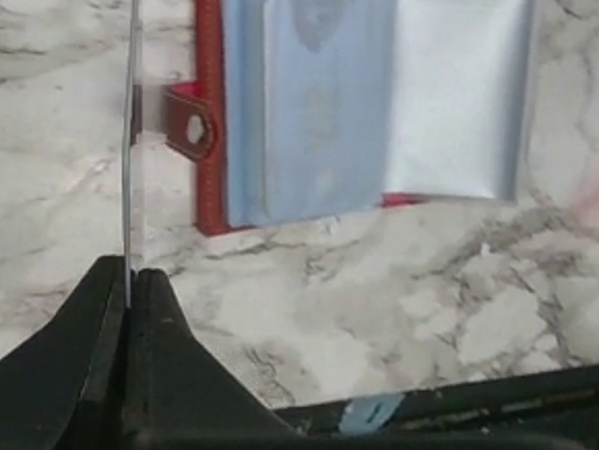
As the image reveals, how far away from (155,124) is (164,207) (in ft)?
0.111

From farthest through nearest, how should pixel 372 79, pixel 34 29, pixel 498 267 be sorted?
pixel 498 267, pixel 372 79, pixel 34 29

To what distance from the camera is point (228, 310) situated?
1.143 feet

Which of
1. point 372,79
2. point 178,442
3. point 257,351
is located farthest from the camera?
point 257,351

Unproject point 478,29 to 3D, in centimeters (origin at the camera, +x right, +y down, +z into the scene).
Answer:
(7.2, -8.0, 34.5)

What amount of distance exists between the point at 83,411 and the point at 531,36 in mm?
306

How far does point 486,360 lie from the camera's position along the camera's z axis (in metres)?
0.446

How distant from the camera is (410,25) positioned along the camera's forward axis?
1.118 ft

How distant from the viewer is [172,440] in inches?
1.29

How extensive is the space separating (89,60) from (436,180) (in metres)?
0.161

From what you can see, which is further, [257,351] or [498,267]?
[498,267]

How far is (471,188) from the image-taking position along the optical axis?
0.364 meters

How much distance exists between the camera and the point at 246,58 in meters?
0.306

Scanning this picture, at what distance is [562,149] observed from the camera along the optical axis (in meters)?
0.428

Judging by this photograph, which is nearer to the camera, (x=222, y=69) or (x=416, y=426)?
(x=222, y=69)

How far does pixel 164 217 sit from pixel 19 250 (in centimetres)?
5.9

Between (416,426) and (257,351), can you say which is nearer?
(257,351)

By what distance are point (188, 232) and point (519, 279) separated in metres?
0.194

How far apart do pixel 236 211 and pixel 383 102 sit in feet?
0.250

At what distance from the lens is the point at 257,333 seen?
0.361 metres

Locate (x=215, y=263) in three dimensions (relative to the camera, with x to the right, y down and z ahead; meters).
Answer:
(-0.035, 0.016, 0.338)

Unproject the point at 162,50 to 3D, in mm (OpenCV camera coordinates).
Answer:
(-51, -65, 296)

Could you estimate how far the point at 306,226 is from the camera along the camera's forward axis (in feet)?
1.171
